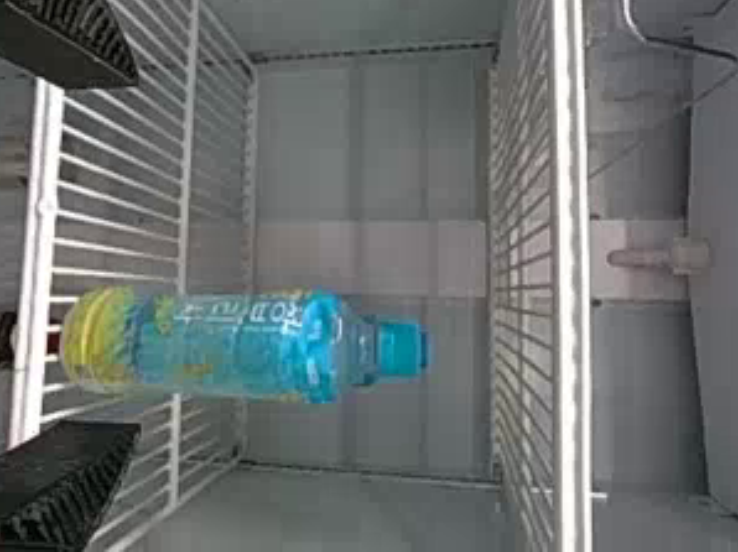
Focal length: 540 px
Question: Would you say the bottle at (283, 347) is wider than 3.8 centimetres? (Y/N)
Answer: Y.

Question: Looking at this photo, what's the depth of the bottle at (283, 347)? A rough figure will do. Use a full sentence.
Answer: From the viewpoint of this photo, the bottle at (283, 347) is 28 centimetres away.

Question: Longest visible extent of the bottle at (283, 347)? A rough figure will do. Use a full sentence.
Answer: The longest measurement of the bottle at (283, 347) is around 21 centimetres.

